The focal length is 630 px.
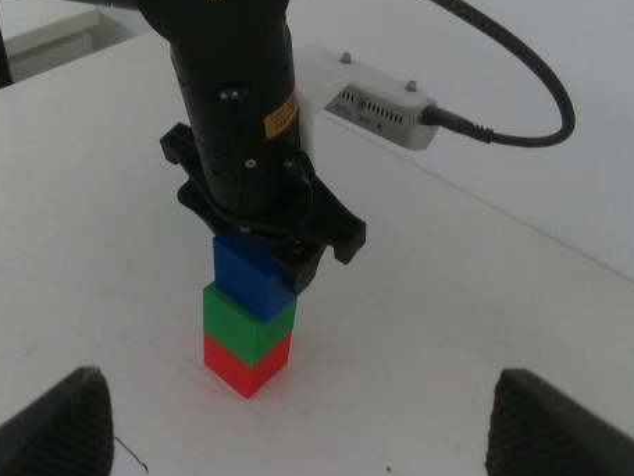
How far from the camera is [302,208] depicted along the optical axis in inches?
13.14

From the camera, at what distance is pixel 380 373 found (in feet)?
1.751

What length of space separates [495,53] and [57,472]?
62.1 cm

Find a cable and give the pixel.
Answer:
[538, 139]

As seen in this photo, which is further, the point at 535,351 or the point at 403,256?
the point at 403,256

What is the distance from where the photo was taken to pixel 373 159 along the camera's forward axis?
0.750m

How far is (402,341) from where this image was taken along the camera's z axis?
0.563m

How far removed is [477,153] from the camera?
2.298 ft

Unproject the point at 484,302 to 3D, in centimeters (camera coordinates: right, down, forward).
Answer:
(15.8, 6.1, 61.2)

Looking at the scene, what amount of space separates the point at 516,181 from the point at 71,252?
0.461 meters

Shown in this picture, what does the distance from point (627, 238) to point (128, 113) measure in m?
0.562

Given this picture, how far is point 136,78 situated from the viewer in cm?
80.5

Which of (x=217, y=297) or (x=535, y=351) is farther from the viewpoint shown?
(x=535, y=351)

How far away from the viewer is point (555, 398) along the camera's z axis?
0.104 m

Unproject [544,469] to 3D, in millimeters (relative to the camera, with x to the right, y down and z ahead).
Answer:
(35, 36, 100)

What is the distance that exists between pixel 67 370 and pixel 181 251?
0.161 m

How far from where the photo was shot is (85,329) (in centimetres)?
51.9

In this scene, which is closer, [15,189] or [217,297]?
[217,297]
